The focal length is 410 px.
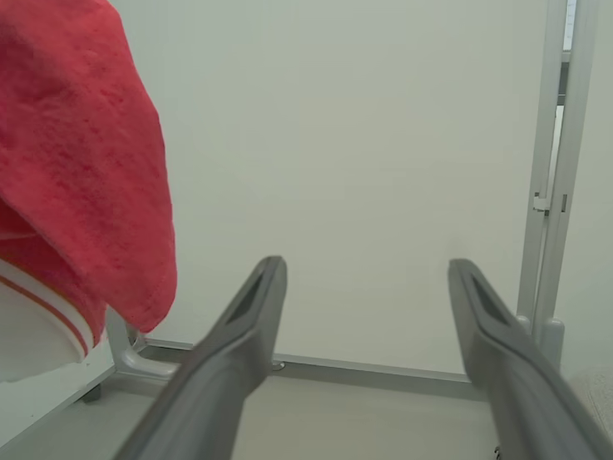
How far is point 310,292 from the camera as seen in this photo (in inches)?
37.23

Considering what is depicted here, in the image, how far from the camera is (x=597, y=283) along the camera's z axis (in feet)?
2.404

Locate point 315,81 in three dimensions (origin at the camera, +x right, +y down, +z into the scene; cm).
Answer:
(2.0, -29.7, 82.4)

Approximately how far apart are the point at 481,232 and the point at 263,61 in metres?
0.564

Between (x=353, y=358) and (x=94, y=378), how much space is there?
58.6 centimetres

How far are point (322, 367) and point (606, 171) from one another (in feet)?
2.581

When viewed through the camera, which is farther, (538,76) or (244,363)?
(538,76)

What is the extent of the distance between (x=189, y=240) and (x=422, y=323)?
0.580 metres

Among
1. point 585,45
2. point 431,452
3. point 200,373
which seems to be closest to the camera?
point 200,373

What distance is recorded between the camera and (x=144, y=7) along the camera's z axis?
90.3cm

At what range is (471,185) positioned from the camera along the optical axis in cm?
77.5

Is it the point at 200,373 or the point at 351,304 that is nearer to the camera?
the point at 200,373

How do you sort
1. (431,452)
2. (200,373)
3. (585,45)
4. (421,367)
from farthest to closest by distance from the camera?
(421,367), (431,452), (585,45), (200,373)

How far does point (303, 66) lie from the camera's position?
2.707 feet

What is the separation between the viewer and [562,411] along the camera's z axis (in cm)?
6.0

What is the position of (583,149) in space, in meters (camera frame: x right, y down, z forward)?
(0.508, -0.149, 0.692)

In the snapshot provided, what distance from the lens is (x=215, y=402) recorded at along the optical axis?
0.238 feet

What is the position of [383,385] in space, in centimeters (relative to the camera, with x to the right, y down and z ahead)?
(18.6, 37.8, 96.3)

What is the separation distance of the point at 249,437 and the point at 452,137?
2.417 ft

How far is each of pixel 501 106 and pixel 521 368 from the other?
0.774 metres

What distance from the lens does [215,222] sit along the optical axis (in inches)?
38.56

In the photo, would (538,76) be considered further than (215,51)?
No

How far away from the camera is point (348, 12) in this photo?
771 millimetres
